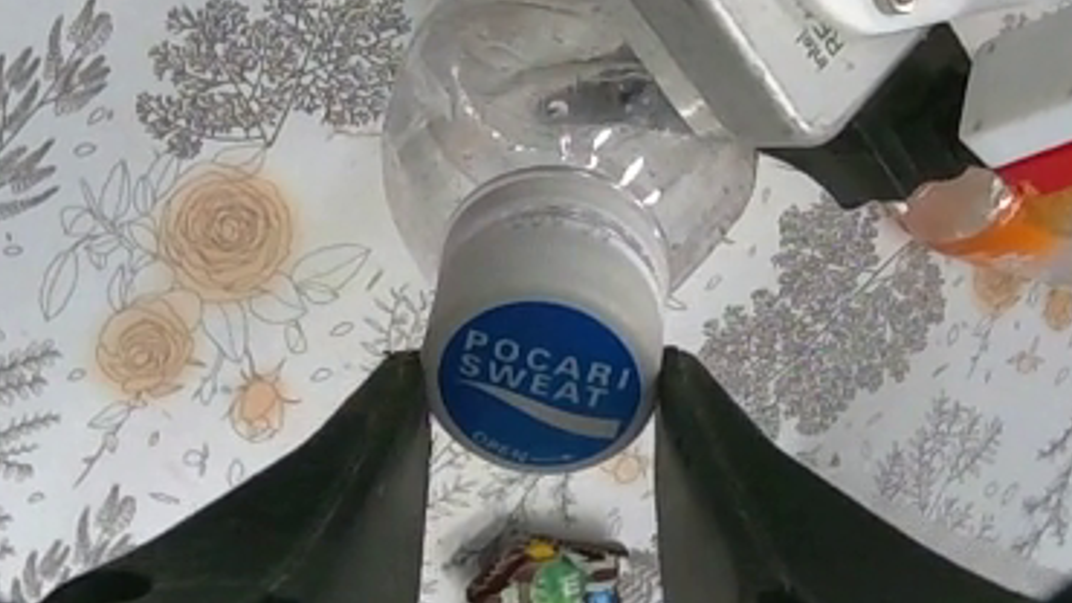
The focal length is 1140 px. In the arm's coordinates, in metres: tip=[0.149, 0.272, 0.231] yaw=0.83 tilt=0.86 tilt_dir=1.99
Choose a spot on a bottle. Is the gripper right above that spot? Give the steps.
Bottle: at (557, 198)
Where the gripper would land: (543, 379)
Offset right in the image ≈ 0.002 m
Offset up in the image ≈ 0.024 m
Image right, in the arm's axes = (cos(yaw), sin(yaw)) = (cos(0.83), sin(0.83)) = (0.675, 0.738)
Image up, in the arm's axes = (-sin(yaw), cos(yaw)) = (-0.738, 0.675)
Move = offset right * image right + offset up * image up = 0.002 * (0.675, 0.738) + 0.024 * (-0.738, 0.675) = (-0.016, 0.018) m
New position = tip + move = (0.149, 0.272) + (-0.016, 0.018) = (0.133, 0.290) m
Distance to move = sqrt((-0.016)^2 + 0.018^2) = 0.024 m
Lined up (within 0.02 m)? 0.024 >= 0.02, so no
